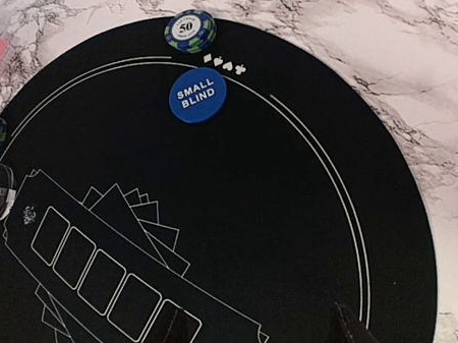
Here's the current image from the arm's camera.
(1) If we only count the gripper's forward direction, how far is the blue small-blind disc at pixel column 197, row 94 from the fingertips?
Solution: Roughly 205 millimetres ahead of the tips.
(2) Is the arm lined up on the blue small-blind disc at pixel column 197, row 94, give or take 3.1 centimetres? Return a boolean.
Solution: False
